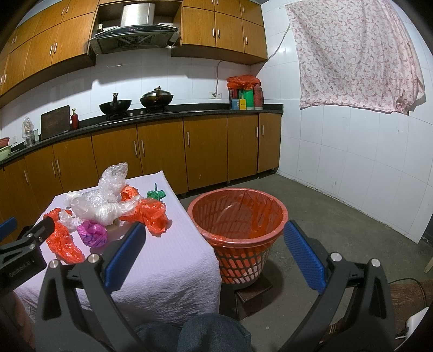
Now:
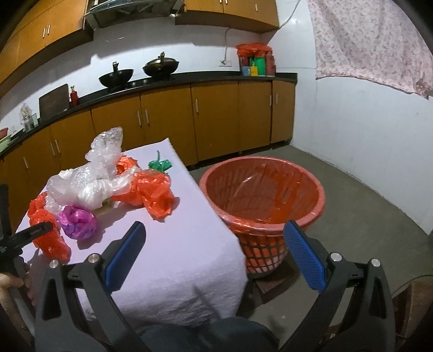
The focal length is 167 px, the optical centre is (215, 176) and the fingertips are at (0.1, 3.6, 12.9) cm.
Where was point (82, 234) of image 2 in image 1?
[97, 243]
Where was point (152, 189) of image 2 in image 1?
[152, 213]
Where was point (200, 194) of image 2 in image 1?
[187, 217]
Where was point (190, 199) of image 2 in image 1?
[180, 220]
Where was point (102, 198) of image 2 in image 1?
[114, 217]
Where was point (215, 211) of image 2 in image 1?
[197, 230]
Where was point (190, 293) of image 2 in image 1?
[179, 286]
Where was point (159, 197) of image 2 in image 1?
[157, 219]
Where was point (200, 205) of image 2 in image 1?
[187, 225]
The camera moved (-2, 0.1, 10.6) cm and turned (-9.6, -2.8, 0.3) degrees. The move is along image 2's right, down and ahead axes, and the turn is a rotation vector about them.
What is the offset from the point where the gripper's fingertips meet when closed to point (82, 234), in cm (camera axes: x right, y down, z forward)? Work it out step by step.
In image 1: (97, 243)
Lens distortion: too large to triangulate
Depth by eye ~ 19.8 cm
Right of the camera ~ -22.0 cm
Down from the camera ~ 9.7 cm
Offset = (right, down, depth) - fingertips = (-22.0, 9.7, 19.8) - (0.1, 3.6, 12.9) = (-22.1, 6.1, 6.9) cm
Between the fingers? no
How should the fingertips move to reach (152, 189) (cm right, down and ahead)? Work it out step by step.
In image 1: (152, 213)
Lens distortion: too large to triangulate
Depth by eye ~ 26.5 cm
Right of the camera ~ -10.5 cm
Down from the camera ~ 2.2 cm
Offset = (right, down, depth) - fingertips = (-10.5, 2.2, 26.5) - (0.1, 3.6, 12.9) = (-10.6, -1.4, 13.6) cm
Between the fingers? no
